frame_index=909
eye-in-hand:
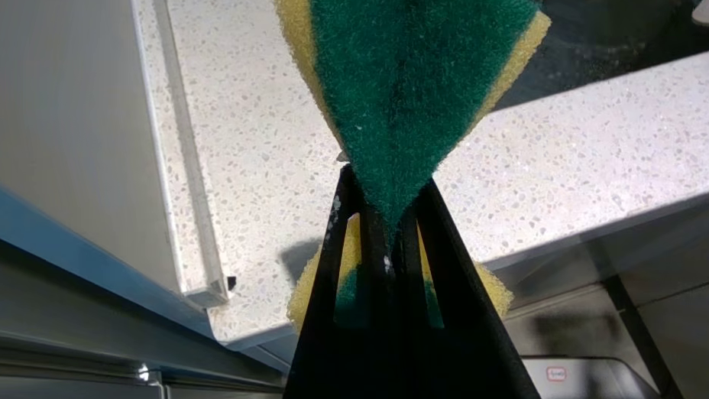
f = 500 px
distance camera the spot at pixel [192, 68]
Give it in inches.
approximately 14.6 inches
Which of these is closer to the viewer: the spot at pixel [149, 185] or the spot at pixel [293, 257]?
the spot at pixel [149, 185]
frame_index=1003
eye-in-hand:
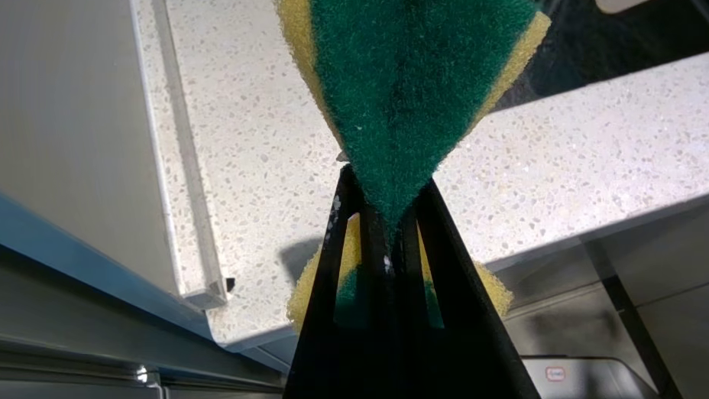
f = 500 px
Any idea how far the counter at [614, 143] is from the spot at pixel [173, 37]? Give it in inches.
approximately 13.2 inches
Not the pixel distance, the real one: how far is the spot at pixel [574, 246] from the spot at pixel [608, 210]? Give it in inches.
approximately 1.2 inches
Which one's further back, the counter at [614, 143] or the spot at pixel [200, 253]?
the counter at [614, 143]
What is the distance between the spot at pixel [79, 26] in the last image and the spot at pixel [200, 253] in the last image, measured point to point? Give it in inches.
approximately 5.0 inches
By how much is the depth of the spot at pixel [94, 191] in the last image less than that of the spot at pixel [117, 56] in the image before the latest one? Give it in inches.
3.1 inches
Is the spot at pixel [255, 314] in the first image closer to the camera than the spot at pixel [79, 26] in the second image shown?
nope
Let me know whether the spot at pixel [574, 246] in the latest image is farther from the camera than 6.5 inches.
yep
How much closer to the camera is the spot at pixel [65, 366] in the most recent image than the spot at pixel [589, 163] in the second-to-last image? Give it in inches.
4.4 inches
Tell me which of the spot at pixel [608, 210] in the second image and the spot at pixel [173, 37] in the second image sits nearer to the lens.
the spot at pixel [608, 210] in the second image
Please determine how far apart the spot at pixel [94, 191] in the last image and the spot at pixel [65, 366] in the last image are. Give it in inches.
approximately 3.9 inches
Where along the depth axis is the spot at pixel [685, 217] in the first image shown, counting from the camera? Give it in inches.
approximately 14.7 inches
